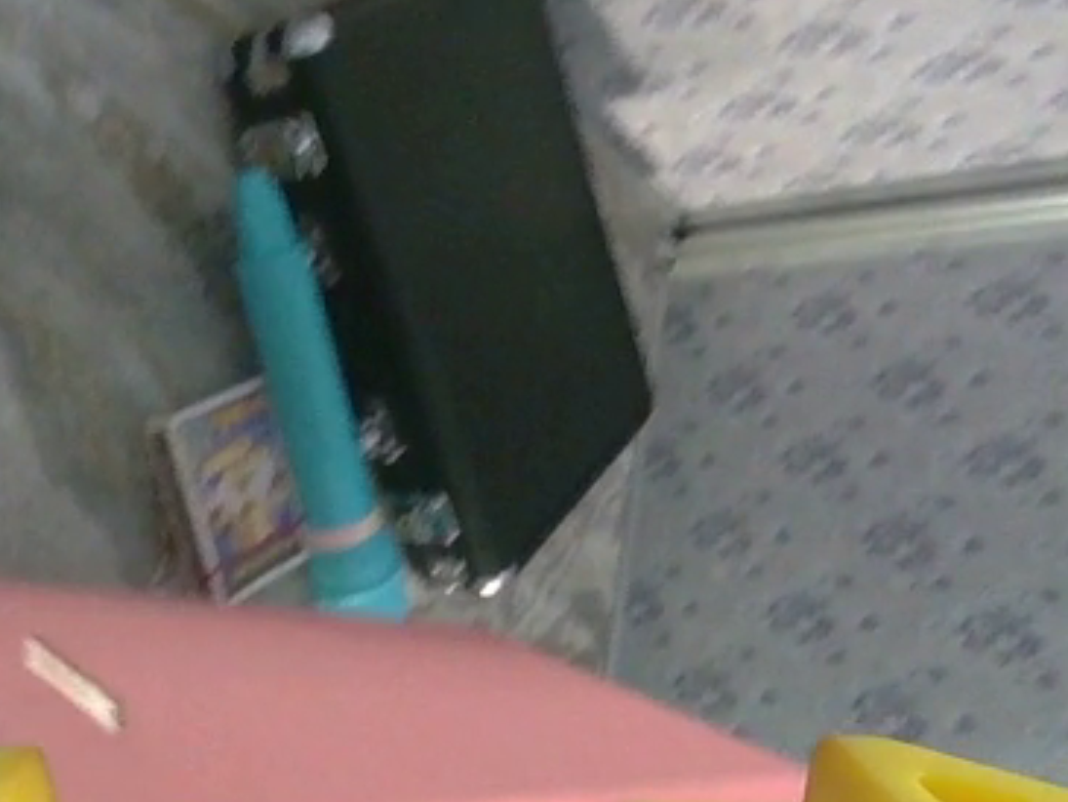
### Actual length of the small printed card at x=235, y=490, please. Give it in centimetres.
9.1 cm

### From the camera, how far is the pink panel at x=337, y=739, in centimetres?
23.6 cm

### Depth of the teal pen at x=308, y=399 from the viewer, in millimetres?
520 mm

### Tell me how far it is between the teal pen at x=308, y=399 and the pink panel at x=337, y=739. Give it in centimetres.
29.2 cm

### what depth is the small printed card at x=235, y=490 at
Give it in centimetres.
51.0 cm

